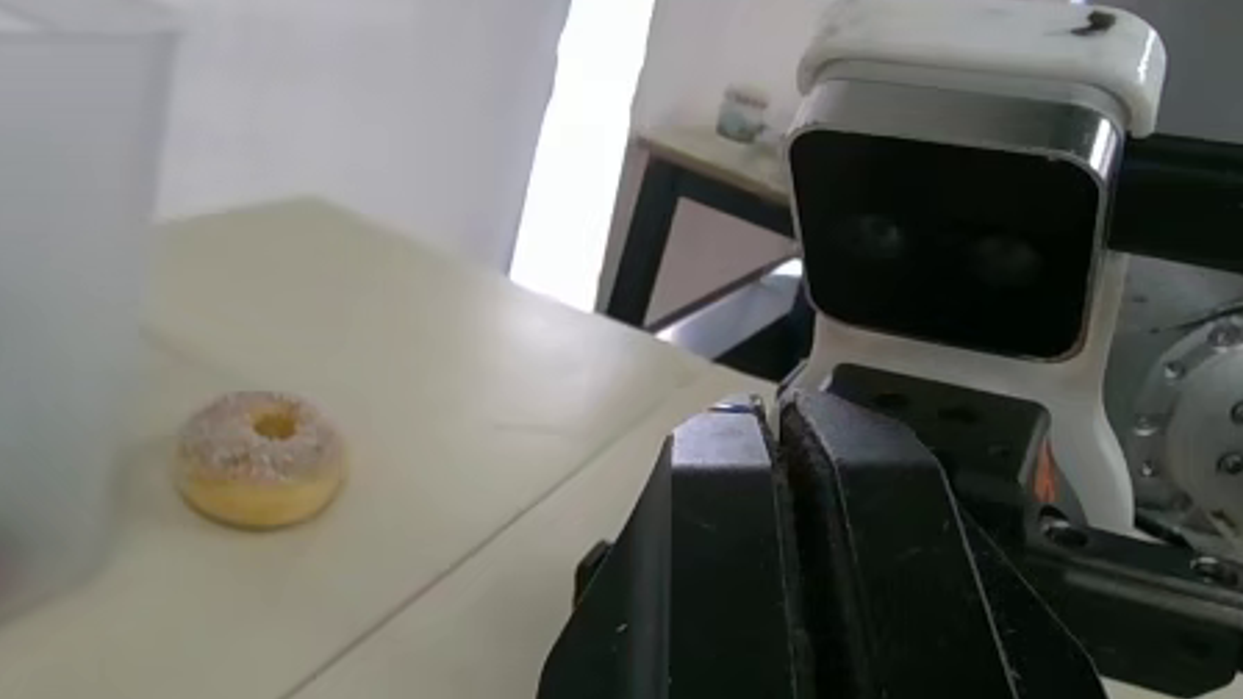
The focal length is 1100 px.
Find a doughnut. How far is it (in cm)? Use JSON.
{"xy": [262, 459], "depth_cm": 48.5}
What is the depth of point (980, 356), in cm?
16.5
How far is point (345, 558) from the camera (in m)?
0.487
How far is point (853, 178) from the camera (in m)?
0.148
